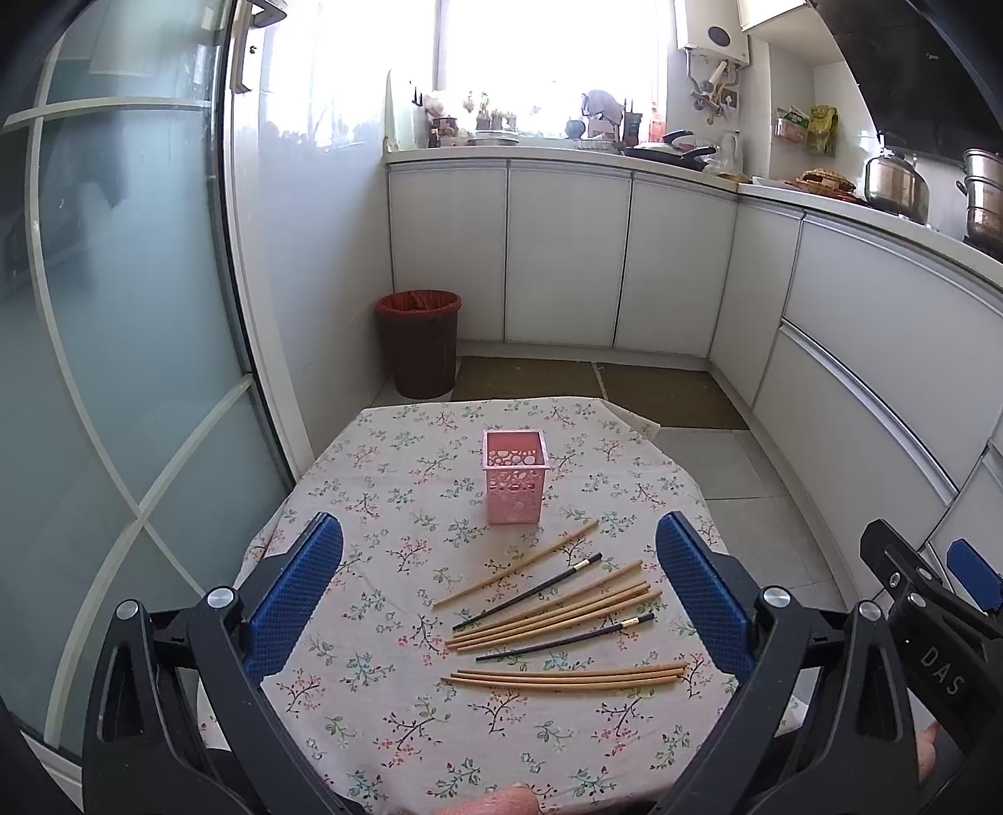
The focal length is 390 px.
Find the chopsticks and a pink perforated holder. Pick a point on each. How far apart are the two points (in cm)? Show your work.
Chopsticks: pixel (557, 614), depth ~ 37.7 cm
Pink perforated holder: pixel (516, 478), depth ~ 44.7 cm
Gap across the image ~ 14.9 cm
Depth gap = 44.7 - 37.7 = 7.0 cm
Straight-line distance = sqrt(gap across the image**2 + depth gap**2) = sqrt(14.9**2 + 7.0**2) = 16.5 cm
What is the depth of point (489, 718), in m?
0.279
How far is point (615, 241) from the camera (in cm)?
116.5
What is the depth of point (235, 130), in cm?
28.4
